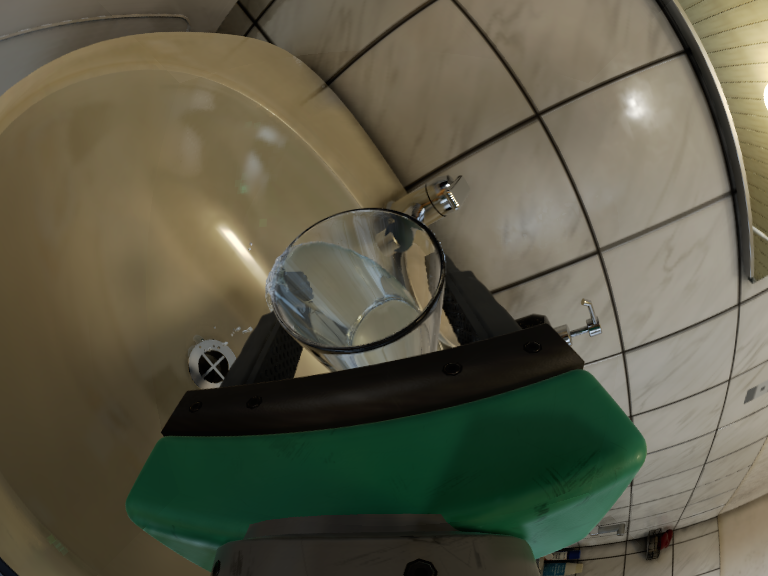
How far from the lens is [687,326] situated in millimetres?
317

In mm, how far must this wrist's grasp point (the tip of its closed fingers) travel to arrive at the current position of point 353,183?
177

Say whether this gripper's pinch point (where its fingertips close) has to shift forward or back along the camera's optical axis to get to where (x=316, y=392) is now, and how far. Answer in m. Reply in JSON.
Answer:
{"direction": "back", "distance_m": 0.116}

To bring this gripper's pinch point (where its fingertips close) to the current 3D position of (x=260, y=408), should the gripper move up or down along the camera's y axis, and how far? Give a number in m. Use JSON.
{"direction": "down", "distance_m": 0.031}

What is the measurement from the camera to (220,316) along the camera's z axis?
0.942ft

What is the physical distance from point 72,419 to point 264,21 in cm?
57.3

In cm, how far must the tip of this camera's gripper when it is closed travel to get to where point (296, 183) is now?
18.6

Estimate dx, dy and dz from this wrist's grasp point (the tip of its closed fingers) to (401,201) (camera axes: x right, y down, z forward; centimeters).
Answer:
(3.0, -9.8, 15.1)

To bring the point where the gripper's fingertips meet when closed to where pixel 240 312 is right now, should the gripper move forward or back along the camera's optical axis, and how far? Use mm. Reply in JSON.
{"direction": "forward", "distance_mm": 120}

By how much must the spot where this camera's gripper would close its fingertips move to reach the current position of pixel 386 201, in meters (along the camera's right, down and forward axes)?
(0.013, -0.105, 0.175)

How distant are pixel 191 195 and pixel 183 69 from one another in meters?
0.13

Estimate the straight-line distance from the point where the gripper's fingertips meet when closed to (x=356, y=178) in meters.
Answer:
0.19

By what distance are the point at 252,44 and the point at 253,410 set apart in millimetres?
400

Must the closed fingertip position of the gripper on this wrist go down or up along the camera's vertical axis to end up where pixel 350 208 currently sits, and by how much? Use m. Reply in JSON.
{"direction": "up", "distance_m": 0.086}

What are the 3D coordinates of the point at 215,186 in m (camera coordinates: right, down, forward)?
(-0.180, -0.109, 0.277)

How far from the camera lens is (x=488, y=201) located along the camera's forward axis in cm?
37.8

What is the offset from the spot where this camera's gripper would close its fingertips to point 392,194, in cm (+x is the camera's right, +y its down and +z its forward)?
(2.1, -12.0, 19.4)

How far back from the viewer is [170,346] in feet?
0.77

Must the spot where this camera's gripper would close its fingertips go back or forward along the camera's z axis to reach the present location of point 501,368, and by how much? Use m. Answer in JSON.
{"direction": "back", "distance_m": 0.122}

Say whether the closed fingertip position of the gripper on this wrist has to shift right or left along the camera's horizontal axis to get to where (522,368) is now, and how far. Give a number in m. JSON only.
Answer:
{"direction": "right", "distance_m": 0.041}
